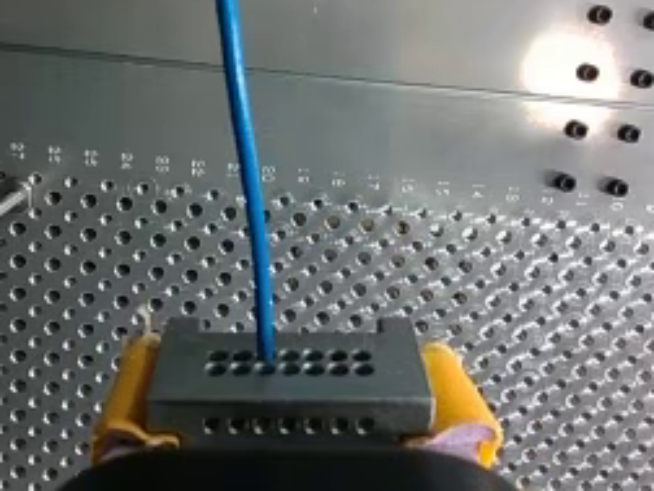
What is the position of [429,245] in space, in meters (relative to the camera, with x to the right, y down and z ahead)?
(0.059, 0.000, 0.459)

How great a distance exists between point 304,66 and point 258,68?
0.083 feet

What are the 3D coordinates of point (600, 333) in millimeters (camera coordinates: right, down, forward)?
(164, 53, 483)

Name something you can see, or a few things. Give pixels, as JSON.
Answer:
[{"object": "grey connector", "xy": [291, 375]}]

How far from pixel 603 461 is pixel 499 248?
0.530 feet

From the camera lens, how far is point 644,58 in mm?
435

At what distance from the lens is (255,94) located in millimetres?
426

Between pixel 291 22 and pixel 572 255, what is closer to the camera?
pixel 291 22

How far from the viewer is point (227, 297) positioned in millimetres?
460

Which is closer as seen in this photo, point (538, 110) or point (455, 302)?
point (538, 110)

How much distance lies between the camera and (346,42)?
422mm

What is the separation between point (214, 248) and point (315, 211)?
0.205 feet

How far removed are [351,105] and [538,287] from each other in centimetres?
15.6

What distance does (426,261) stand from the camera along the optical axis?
468 mm

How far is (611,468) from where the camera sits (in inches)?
20.11

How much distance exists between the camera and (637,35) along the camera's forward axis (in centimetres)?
43.1

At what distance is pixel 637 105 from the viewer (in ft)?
1.454

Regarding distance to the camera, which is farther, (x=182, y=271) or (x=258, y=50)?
(x=182, y=271)
